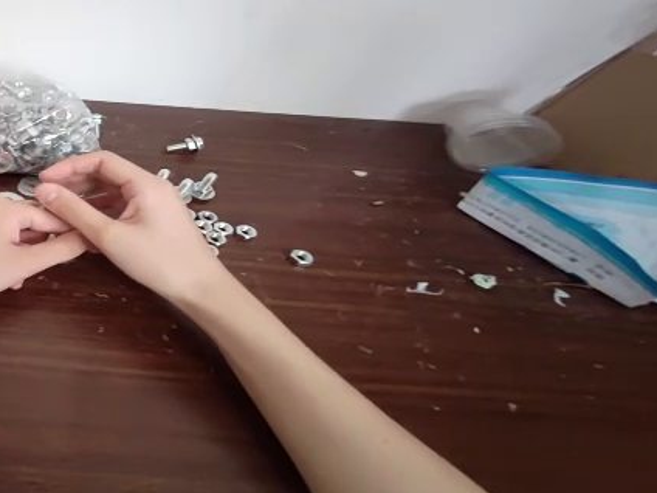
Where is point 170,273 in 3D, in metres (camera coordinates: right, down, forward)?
(-0.064, 0.023, 0.268)

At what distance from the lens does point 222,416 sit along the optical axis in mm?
309

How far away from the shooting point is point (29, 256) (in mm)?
247

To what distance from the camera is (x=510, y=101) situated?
636 millimetres

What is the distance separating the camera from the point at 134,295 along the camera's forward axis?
32.3cm

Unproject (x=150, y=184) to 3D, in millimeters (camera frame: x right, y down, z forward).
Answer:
(-74, -37, 271)

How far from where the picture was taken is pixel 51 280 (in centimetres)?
29.8

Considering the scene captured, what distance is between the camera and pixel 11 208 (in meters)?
0.245

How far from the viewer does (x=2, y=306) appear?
271 millimetres

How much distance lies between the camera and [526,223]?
521mm

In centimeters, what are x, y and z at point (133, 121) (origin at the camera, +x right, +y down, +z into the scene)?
(-13.7, -14.1, 44.9)

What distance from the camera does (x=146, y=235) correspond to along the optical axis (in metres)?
0.264
